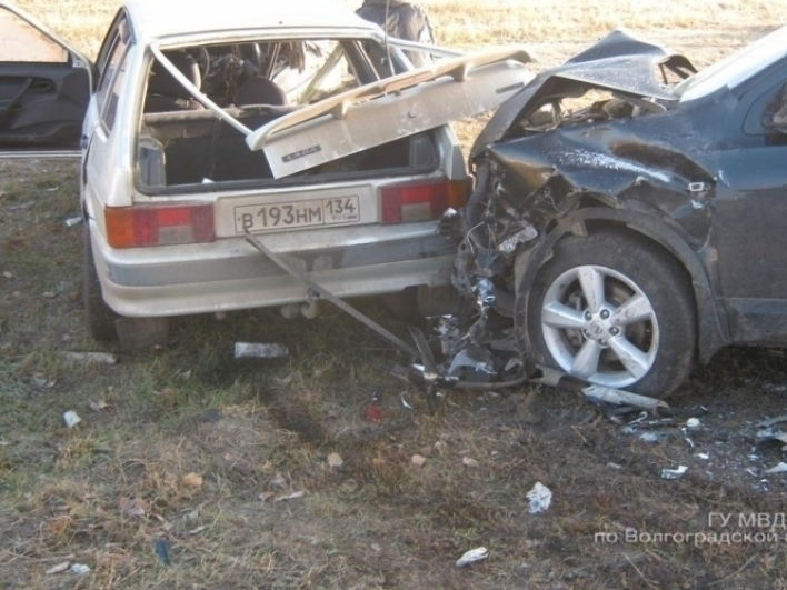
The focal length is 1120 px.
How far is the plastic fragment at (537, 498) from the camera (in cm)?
387.9
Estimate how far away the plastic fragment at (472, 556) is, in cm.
354.3
